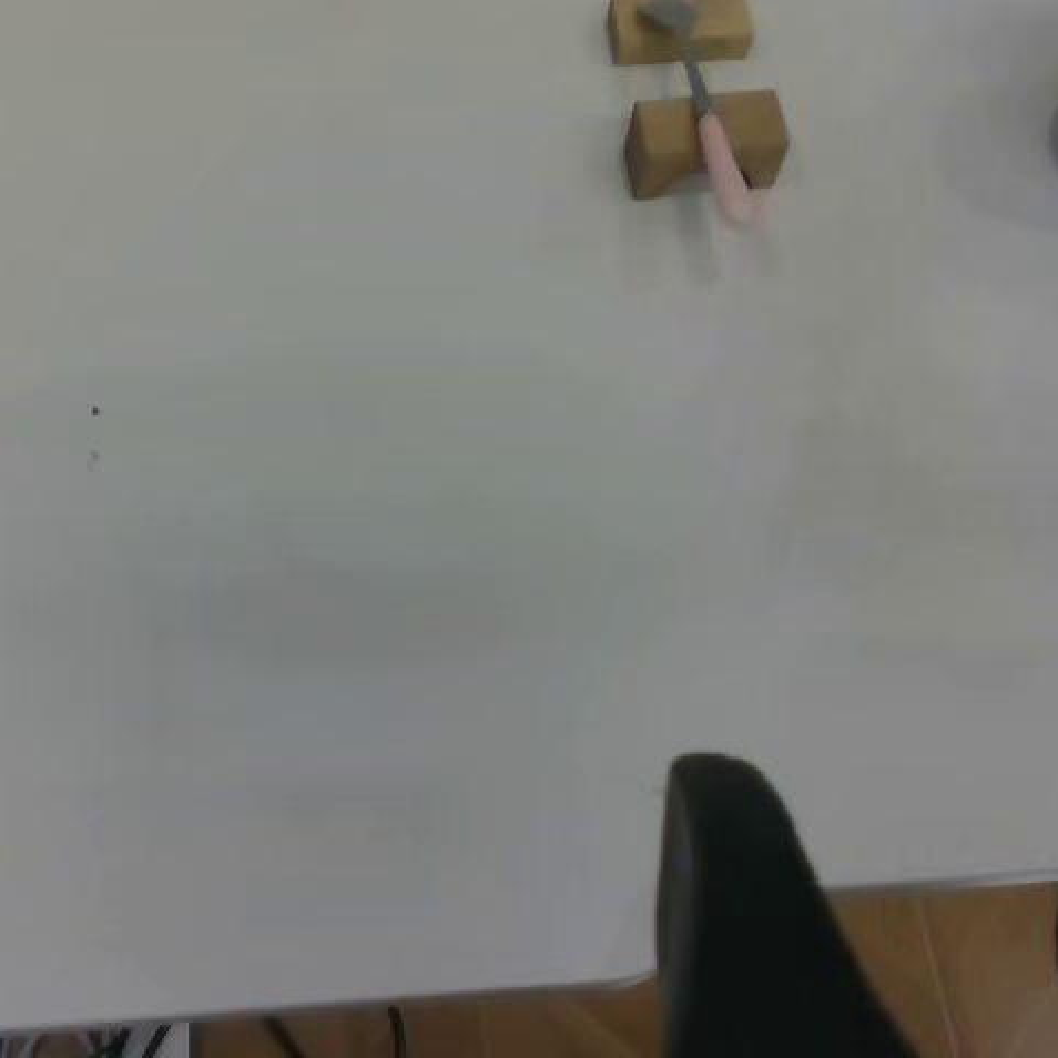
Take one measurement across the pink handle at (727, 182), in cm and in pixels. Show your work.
Physical span: about 4.9 cm
Endpoints: (701, 118), (744, 222)
Span in pixels = sqrt((744 - 701)^2 + (222 - 118)^2) = 113 px
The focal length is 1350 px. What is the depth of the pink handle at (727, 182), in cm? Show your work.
Depth = focal length * physical span / span in pixels = 1350 * 4.9 / 113 = 58.5 cm
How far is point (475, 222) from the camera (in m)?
0.581
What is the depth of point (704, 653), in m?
0.497
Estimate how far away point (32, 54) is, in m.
0.624
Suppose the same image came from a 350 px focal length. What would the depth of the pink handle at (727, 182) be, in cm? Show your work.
Depth = focal length * physical span / span in pixels = 350 * 4.9 / 113 = 15.2 cm
